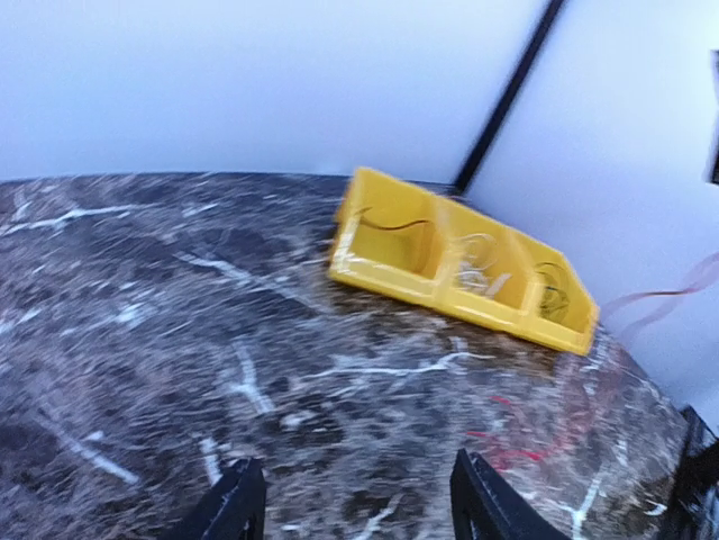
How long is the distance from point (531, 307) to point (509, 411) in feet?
0.43

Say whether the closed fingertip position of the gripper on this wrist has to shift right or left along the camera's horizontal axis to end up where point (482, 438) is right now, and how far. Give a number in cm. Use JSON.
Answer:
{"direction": "right", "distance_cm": 12.0}

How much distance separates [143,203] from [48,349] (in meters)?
0.22

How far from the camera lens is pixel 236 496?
0.07 m

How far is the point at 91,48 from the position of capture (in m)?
0.33

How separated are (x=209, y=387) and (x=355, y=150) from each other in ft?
1.70

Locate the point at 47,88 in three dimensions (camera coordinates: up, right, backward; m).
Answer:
(0.217, -0.359, -0.322)

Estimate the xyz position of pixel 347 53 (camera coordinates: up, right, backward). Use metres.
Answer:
(0.334, -0.004, -0.526)

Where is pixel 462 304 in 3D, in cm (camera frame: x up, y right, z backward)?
(-3.6, 12.3, -41.3)

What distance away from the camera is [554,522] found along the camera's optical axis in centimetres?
26.3

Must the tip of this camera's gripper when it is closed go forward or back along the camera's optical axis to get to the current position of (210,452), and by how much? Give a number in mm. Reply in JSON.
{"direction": "forward", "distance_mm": 136}

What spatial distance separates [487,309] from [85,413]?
15.72 inches

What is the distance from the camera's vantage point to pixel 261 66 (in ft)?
1.55

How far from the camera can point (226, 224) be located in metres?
0.43

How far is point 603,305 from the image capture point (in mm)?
665

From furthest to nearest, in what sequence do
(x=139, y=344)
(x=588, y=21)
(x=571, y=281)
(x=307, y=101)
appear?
(x=588, y=21) → (x=307, y=101) → (x=571, y=281) → (x=139, y=344)

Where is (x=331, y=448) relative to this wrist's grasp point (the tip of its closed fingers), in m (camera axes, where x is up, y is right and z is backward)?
(-0.077, -0.016, -0.174)

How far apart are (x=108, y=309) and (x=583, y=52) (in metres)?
0.92

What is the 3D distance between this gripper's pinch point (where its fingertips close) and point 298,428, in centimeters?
19.3

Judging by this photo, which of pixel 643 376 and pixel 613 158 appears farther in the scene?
pixel 613 158

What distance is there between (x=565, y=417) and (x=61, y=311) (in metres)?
0.52

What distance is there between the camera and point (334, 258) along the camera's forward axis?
1.271 ft

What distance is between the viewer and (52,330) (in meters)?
0.24

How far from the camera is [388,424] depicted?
0.984ft

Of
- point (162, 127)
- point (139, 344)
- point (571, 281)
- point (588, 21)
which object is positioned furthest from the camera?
point (588, 21)

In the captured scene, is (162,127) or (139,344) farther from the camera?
(162,127)

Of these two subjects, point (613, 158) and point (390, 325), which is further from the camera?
point (613, 158)
